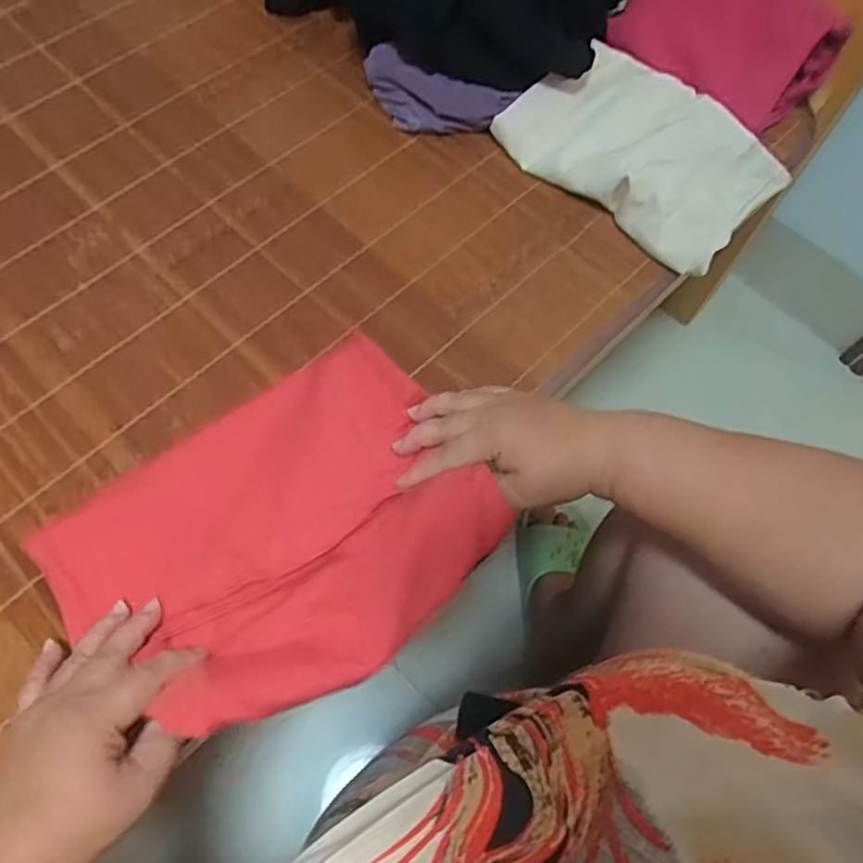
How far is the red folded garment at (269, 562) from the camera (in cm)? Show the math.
Opposite edges: (59, 612), (422, 393)
Actual span ~ 26.7 cm
Span in the image = sqrt((422 - 59)**2 + (612 - 393)**2) = 424 px
Focal length ~ 680 px
Depth = focal length * actual span / span in the image = 680 * 26.7 / 424 = 42.8 cm
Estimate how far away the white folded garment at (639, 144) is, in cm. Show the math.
Opposite edges: (540, 83), (746, 221)
Actual span ~ 22.0 cm
Span in the image = sqrt((746 - 540)**2 + (221 - 83)**2) = 248 px
Depth = focal length * actual span / span in the image = 680 * 22.0 / 248 = 60.3 cm
